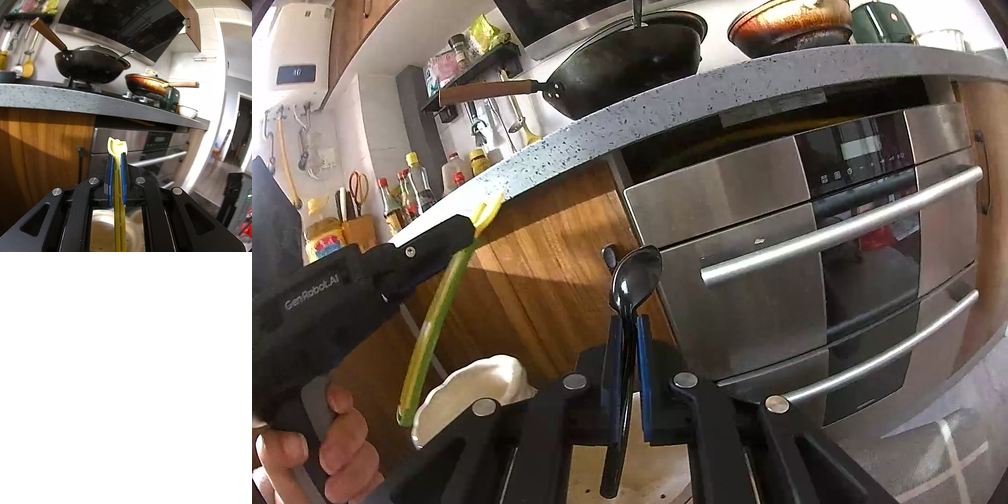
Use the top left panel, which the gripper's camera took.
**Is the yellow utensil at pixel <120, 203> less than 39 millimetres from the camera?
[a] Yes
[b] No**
[b] No

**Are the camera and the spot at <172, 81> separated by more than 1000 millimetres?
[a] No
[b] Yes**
[b] Yes

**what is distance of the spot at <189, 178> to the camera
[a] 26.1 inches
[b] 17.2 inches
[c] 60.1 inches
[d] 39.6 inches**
[d] 39.6 inches

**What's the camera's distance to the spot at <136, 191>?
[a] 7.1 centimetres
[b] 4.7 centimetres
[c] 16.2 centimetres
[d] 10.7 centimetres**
[a] 7.1 centimetres

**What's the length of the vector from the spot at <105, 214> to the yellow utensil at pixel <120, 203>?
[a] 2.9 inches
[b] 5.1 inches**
[a] 2.9 inches

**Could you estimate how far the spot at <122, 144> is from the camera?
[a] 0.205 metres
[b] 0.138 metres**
[b] 0.138 metres

